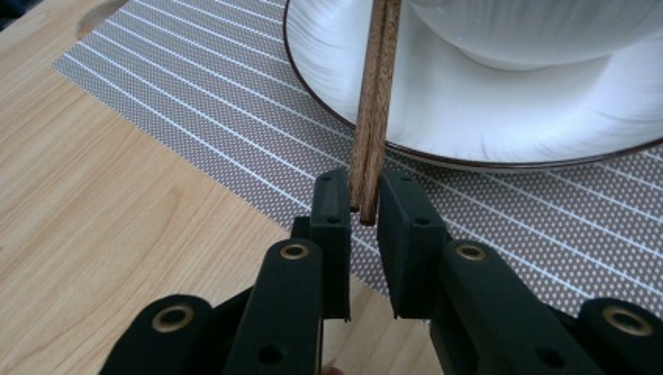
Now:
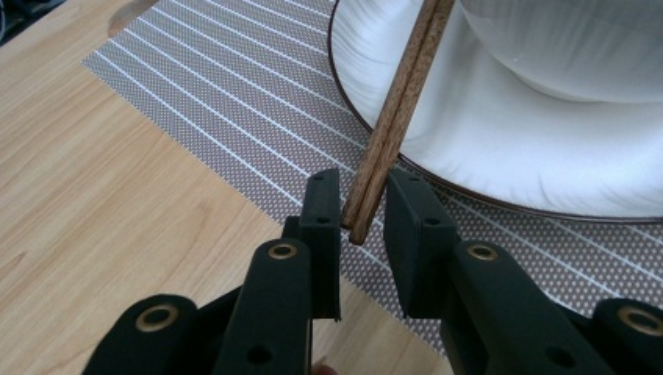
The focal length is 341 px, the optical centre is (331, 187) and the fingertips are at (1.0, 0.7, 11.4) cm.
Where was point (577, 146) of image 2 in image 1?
[522, 110]
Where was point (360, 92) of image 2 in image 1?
[316, 74]
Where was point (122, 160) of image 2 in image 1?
[95, 154]
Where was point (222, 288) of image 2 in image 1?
[195, 265]
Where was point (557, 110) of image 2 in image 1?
[502, 79]
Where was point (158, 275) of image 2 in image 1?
[133, 258]
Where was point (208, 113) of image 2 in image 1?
[177, 105]
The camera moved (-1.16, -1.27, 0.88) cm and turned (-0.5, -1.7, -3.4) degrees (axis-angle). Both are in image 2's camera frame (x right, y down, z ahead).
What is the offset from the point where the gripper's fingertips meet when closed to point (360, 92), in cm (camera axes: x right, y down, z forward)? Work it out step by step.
Same point in image 1: (316, 74)
Lens distortion: small
Without the rotation = (316, 74) rotated by (0.5, 1.7, 3.4) degrees = (333, 70)
Shift in x = 333 - 360 = -27 px
Pixels from centre = 333 - 331 = 2 px
Depth = (focal length × move right - pixels from centre × move ahead) / shift = (341 × (-1.16) - 2 × 0.88) / (-27) = (-395.56 - 1.76) / (-27) = -397.32 / (-27) = 14.7 cm
Right of the camera = (x - centre x) × depth / focal length = (360 - 331) × 14.7 / 341 = 1.3 cm
Down from the camera = (y - centre y) × depth / focal length = (92 - 187) × 14.7 / 341 = -4.1 cm
From the fingertips = (right, down, depth) - fingertips = (1.3, -4.1, 14.7) - (1.0, 0.7, 11.4) = (0.3, -4.8, 3.3) cm
Would the fingertips close on that exact spot? no
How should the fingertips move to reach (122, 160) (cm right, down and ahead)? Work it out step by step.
Same point in image 1: (95, 154)
Lens distortion: small
Without the rotation = (95, 154) rotated by (0.5, 1.7, 3.4) degrees = (112, 138)
Shift in y = 138 - 160 = -22 px
Pixels from centre = 138 - 187 = -49 px
Depth = (focal length × move down - pixels from centre × move ahead) / shift = (341 × (-1.27) - (-49) × 0.88) / (-22) = (-433.07 - (-43.12)) / (-22) = -389.95 / (-22) = 17.7 cm
Right of the camera ≈ -11.0 cm
Down from the camera ≈ -1.5 cm
From the fingertips = (right, down, depth) - fingertips = (-11.0, -1.5, 17.7) - (1.0, 0.7, 11.4) = (-12.0, -2.2, 6.3) cm
Would the fingertips close on that exact spot? no
